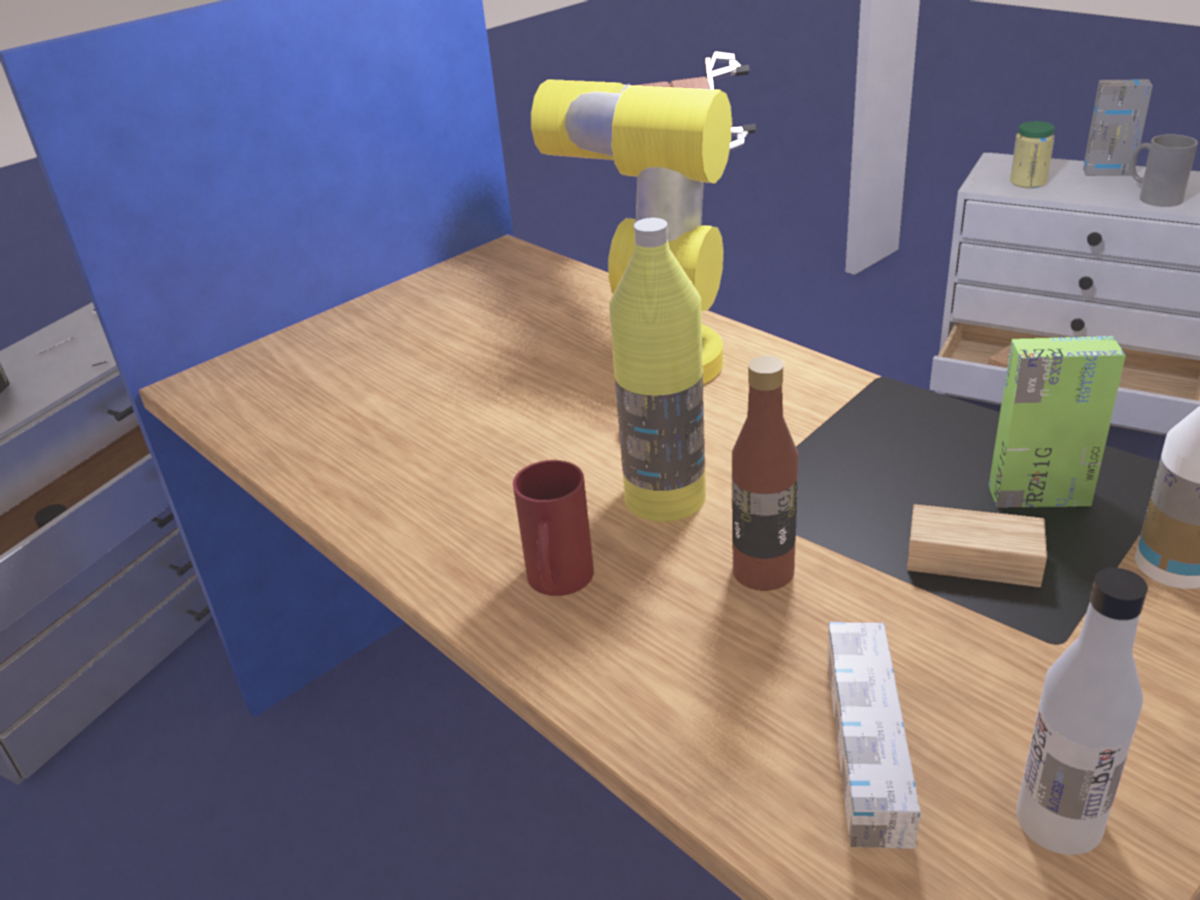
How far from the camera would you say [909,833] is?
767 millimetres

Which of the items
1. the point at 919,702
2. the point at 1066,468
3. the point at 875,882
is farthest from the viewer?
the point at 1066,468

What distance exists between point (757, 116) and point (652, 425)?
3457 millimetres

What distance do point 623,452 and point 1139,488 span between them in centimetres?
53.2

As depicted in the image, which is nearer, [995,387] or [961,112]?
[995,387]

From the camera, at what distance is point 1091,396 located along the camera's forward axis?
3.312 ft

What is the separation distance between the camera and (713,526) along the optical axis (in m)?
1.10

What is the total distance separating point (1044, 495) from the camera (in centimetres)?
107.8

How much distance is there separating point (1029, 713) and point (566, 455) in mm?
569

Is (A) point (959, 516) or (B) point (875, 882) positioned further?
(A) point (959, 516)

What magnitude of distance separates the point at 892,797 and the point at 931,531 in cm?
31.7

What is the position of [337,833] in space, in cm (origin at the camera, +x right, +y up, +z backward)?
(-39.0, -57.0, -158.6)

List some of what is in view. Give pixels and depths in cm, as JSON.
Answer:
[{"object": "bottle", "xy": [1085, 722], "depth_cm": 69.1}]

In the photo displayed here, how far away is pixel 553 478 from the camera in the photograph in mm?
1032

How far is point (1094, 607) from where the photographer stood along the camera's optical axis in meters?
0.67

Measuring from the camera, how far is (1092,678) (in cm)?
68.2

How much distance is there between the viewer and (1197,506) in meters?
0.93

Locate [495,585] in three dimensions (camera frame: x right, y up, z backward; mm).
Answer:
(-103, -134, -1052)
